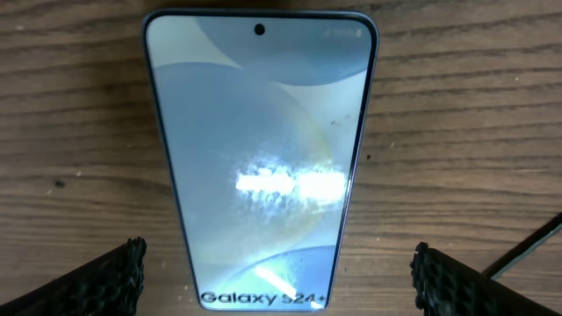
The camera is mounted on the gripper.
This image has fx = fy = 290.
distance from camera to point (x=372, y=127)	115 mm.
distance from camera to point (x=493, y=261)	160 mm.
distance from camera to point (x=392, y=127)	115 mm.
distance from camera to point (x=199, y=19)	84 mm.
